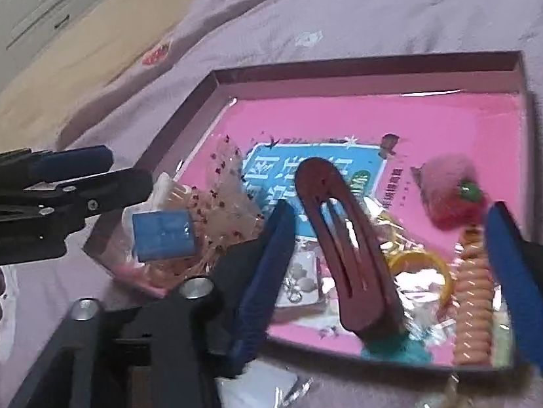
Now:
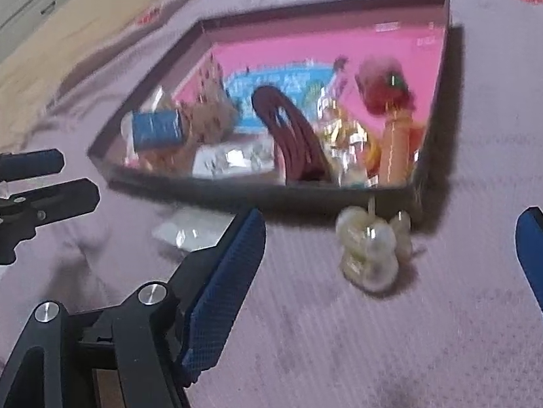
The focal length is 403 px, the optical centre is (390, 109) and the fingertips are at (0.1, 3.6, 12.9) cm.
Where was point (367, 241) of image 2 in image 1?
out of view
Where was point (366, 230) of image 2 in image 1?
out of view
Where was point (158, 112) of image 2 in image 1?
[164, 212]
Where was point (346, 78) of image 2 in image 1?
[399, 167]
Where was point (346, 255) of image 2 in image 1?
out of view
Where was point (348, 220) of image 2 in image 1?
out of view
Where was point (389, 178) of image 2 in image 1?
[469, 342]
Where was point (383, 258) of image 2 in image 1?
out of view
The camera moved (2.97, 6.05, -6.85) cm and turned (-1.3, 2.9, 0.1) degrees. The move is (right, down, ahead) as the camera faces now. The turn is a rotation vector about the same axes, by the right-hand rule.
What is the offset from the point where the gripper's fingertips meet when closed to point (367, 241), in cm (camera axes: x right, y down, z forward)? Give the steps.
Match in image 1: out of view, so can't triangulate
Estimated depth ~ 18.8 cm
Right of the camera ~ -1.1 cm
Down from the camera ~ 6.4 cm
From the fingertips = (right, down, depth) - fingertips = (-1.1, 6.4, 18.8) - (0.1, 3.6, 12.9) = (-1.2, 2.8, 5.9) cm
Would the fingertips close on that exact spot? no
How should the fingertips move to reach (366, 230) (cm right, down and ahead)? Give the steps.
Match in image 1: out of view, so can't triangulate
Estimated depth ~ 19.3 cm
Right of the camera ~ -1.2 cm
Down from the camera ~ 6.0 cm
From the fingertips = (right, down, depth) - fingertips = (-1.2, 6.0, 19.3) - (0.1, 3.6, 12.9) = (-1.3, 2.4, 6.4) cm
Would the fingertips close on that exact spot? no
